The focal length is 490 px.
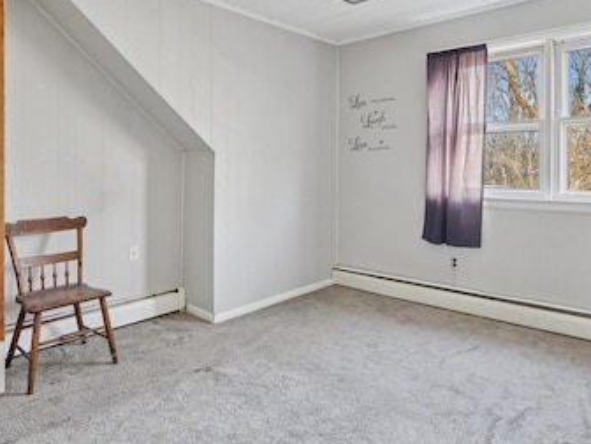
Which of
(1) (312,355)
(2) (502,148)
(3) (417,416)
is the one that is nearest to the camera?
(3) (417,416)

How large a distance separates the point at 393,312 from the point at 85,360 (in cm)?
215

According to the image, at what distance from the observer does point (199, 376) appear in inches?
110

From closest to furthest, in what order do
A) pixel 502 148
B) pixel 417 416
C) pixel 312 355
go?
pixel 417 416, pixel 312 355, pixel 502 148

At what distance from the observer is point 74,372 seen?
285 cm

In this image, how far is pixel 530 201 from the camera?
134 inches

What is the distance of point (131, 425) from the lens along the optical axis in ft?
7.57

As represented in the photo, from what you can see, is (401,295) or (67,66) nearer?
(67,66)

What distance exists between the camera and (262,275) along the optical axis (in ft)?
13.3

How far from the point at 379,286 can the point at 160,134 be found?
2.24m

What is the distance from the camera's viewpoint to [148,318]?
3692mm

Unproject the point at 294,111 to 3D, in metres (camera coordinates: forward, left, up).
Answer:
(4.21, -0.01, 0.98)

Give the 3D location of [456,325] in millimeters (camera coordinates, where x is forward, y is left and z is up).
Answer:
(3531, -1174, -727)

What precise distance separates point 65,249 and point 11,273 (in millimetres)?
321

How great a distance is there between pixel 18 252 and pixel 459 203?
9.94ft

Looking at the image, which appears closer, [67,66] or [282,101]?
[67,66]

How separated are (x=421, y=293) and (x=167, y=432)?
2.43m

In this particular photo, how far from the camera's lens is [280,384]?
2.68m

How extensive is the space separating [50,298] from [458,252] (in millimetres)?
2840

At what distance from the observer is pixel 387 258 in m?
4.33

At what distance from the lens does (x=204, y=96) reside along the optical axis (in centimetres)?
351

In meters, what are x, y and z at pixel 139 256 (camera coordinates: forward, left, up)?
(3.65, 1.11, -0.23)
